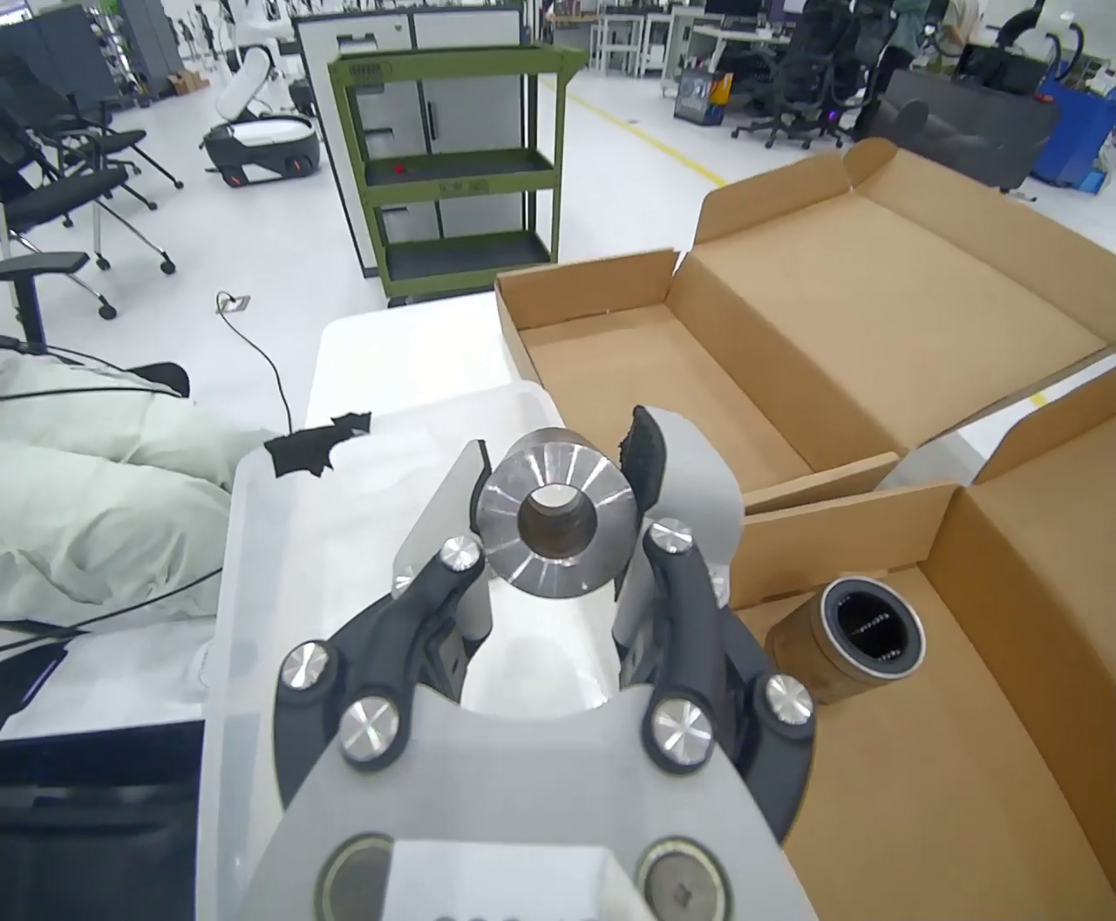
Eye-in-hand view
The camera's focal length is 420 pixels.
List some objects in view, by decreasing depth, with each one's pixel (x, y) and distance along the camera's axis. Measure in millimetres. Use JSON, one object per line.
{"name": "brown cardboard box", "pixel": [184, 82], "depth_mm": 4437}
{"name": "black office chair", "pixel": [795, 96], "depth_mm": 2779}
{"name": "black office chair", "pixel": [852, 81], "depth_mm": 2748}
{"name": "green utility cart", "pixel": [441, 264], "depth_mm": 1543}
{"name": "brown cardboard box", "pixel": [826, 318], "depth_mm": 346}
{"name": "translucent plastic bin", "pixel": [305, 554], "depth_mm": 308}
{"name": "black tape piece", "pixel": [309, 450], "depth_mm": 261}

